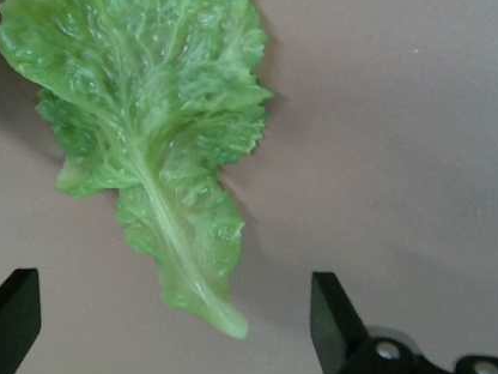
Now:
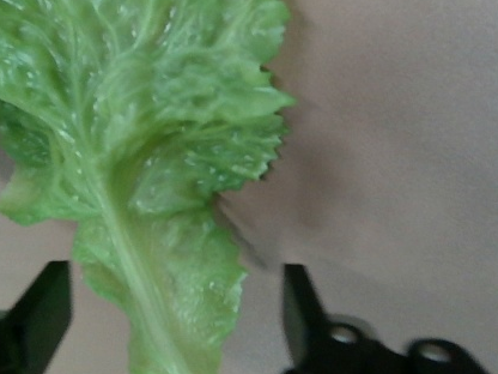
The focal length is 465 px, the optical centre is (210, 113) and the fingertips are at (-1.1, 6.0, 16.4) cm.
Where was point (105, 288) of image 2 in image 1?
[141, 240]
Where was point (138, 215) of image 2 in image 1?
[166, 182]
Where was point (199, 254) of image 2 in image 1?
[210, 210]
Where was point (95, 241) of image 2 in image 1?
[134, 204]
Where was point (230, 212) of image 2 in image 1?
[229, 181]
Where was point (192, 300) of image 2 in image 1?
[206, 242]
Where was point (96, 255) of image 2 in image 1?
[135, 215]
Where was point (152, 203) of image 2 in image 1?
[176, 172]
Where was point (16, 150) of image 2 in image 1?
[67, 144]
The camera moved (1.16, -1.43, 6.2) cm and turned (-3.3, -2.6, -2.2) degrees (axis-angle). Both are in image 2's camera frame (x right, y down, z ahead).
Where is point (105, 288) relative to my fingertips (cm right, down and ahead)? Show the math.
Same point in image 1: (141, 240)
Lens distortion: small
With the camera's turn undone = (141, 240) rotated by (3.3, 2.6, 2.2) degrees = (159, 209)
Shift in y = 209 − 288 = -79 px
Pixels from centre = 209 − 113 = 96 px
Depth = (focal length × move down − pixels from centre × move ahead) / shift = (465 × (-1.43) − 96 × 6.2) / (-79) = (-664.95 − 595.2) / (-79) = -1260.15 / (-79) = 16.0 cm
Right of the camera = (x − centre x) × depth / focal length = (105 − 210) × 16.0 / 465 = -3.6 cm
Down from the camera = (y − centre y) × depth / focal length = (288 − 113) × 16.0 / 465 = 6.0 cm
Offset = (right, down, depth) − fingertips = (-3.6, 6.0, 16.0) − (-1.1, 6.0, 16.4) = (-2.5, 0.0, -0.4) cm
Would closing now pinch that exact spot? maybe
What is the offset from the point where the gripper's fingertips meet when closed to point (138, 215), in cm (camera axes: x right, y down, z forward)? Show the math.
Same point in image 1: (166, 182)
Lens distortion: small
With the camera's turn undone = (166, 182) rotated by (3.3, 2.6, 2.2) degrees = (185, 153)
Shift in y = 153 − 215 = -62 px
Pixels from centre = 153 − 113 = 40 px
Depth = (focal length × move down − pixels from centre × move ahead) / shift = (465 × (-1.43) − 40 × 6.2) / (-62) = (-664.95 − 248) / (-62) = -912.95 / (-62) = 14.7 cm
Right of the camera = (x − centre x) × depth / focal length = (138 − 210) × 14.7 / 465 = -2.3 cm
Down from the camera = (y − centre y) × depth / focal length = (215 − 113) × 14.7 / 465 = 3.2 cm
Offset = (right, down, depth) − fingertips = (-2.3, 3.2, 14.7) − (-1.1, 6.0, 16.4) = (-1.2, -2.8, -1.7) cm
Would closing now pinch that exact spot? no
